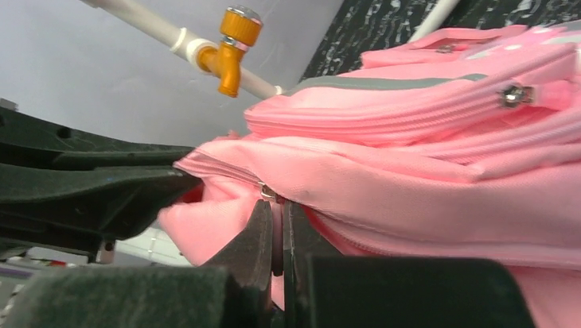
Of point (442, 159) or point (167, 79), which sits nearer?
point (442, 159)

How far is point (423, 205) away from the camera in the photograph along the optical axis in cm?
13.3

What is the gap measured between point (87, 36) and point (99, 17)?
0.128 feet

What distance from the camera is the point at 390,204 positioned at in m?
0.135

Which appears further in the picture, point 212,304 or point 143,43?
point 143,43

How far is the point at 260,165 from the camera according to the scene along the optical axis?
15.2 cm

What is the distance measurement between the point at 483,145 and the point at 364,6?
67.4 centimetres

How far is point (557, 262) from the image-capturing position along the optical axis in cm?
13.5

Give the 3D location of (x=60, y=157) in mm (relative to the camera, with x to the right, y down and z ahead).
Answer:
(-131, -4, 192)

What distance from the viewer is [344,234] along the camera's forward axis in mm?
147

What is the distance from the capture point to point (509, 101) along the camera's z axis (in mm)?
139

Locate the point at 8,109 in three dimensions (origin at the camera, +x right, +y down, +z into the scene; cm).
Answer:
(-15.9, -3.0, 19.0)

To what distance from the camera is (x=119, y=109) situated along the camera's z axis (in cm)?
66.9

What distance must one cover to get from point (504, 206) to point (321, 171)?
7.0 cm

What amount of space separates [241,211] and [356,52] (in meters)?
0.598

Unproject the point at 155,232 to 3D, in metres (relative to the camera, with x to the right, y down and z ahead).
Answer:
(-0.205, 0.104, 0.519)

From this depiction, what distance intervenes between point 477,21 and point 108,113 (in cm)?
65.4

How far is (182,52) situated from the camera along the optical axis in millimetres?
400

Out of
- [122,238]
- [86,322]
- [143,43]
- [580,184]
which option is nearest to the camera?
[86,322]

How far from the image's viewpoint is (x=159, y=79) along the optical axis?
0.687 metres

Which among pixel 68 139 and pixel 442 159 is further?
pixel 68 139

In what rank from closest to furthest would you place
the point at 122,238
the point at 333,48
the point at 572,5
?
the point at 122,238 < the point at 572,5 < the point at 333,48

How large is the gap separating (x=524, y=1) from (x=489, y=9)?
44 mm
